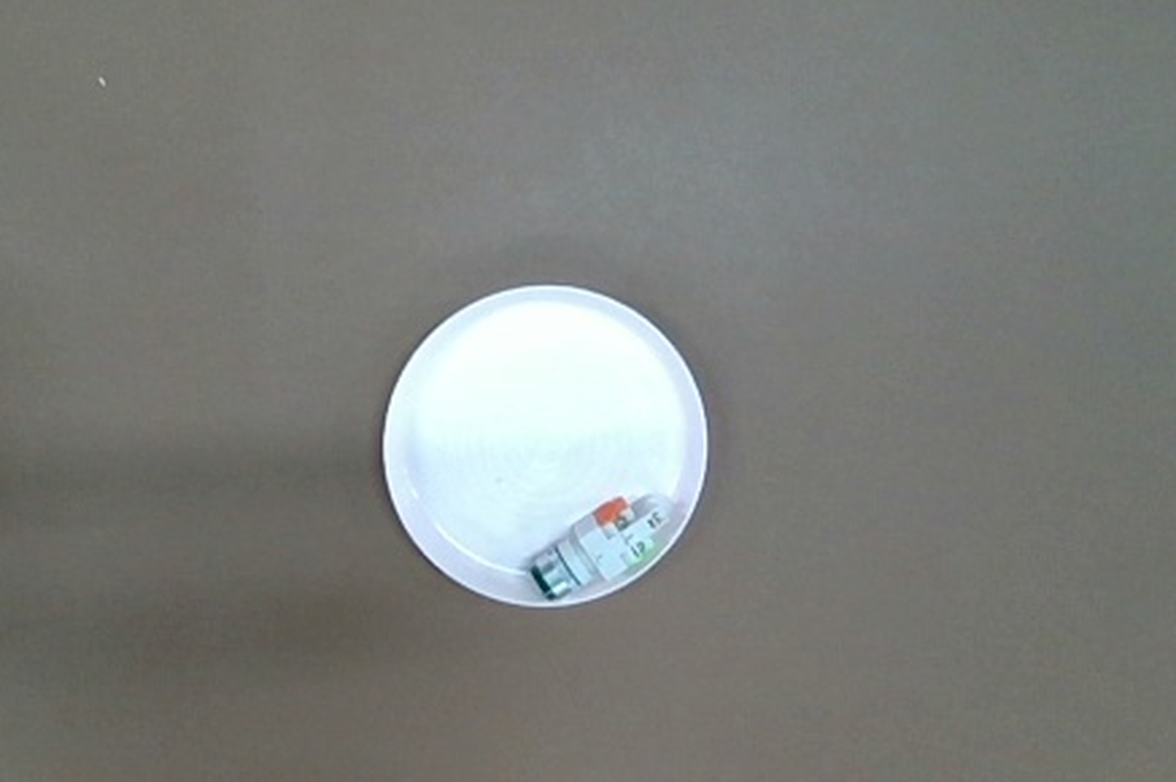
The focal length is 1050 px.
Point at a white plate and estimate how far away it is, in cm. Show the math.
Location: (546, 403)
Edges: (384, 446), (705, 446)
Span in pixels = 705 − 384 = 321 px
Actual span ≈ 18.5 cm
Distance = focal length × actual span ÷ span in pixels = 1050 × 18.5 ÷ 321 = 60.5 cm
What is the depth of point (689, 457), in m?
0.606
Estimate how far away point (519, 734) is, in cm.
64.4
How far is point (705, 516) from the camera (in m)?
0.620
